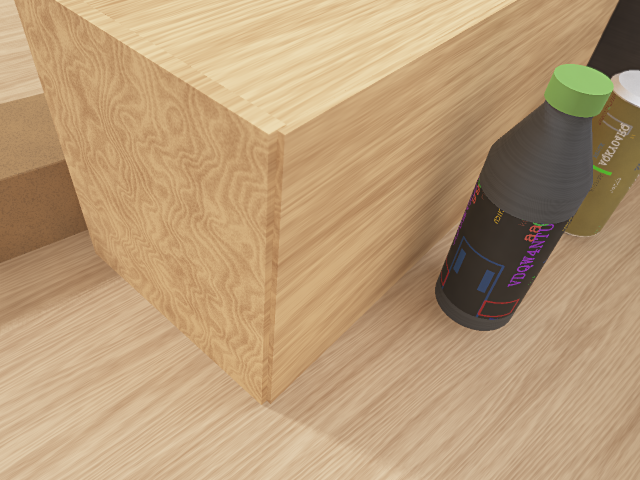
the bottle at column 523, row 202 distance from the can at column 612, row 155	152mm.
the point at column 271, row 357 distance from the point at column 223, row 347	44mm.
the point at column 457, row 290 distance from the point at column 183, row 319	188mm.
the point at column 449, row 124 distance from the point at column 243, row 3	134mm.
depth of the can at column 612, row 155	402mm.
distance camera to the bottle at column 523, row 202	301mm.
